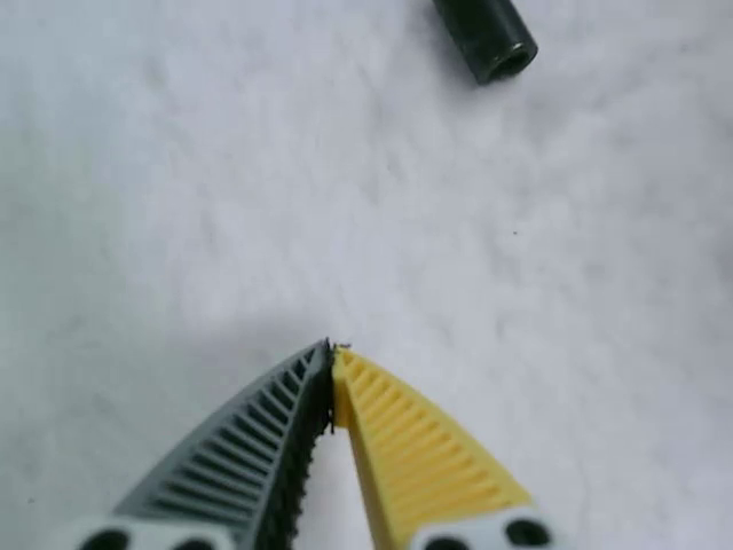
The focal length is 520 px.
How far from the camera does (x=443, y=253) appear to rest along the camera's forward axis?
0.462 feet

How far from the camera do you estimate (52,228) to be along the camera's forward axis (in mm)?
148

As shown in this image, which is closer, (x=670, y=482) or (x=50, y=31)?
(x=670, y=482)

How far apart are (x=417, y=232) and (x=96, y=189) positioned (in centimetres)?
9.3

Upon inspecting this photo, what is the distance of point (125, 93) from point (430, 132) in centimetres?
9.0

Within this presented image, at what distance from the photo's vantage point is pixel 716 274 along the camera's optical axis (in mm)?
136

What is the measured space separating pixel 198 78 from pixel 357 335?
8.8cm

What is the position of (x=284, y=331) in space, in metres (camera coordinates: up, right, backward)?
(-0.015, -0.023, -0.140)

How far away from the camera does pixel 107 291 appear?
14.5cm

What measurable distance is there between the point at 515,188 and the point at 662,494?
0.086m

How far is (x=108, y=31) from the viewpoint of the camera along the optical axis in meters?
0.156

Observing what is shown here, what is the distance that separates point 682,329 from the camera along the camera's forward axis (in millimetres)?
134

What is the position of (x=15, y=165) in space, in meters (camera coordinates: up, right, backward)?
(0.032, -0.103, -0.152)

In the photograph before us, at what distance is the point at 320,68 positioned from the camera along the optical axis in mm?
150

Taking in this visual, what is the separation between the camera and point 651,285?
13.6 cm

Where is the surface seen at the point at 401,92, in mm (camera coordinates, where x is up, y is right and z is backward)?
(52, 9, -147)

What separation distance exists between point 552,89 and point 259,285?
0.098m

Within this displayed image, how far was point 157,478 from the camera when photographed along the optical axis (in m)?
0.084

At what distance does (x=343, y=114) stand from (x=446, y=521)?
11.0cm
